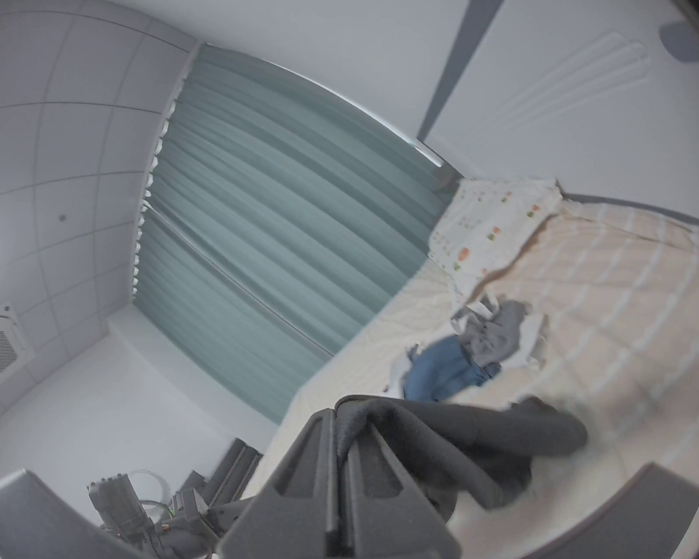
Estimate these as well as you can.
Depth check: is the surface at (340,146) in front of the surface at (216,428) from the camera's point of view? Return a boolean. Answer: true
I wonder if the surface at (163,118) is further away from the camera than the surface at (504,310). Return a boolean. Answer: true
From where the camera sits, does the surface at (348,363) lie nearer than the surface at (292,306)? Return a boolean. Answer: true
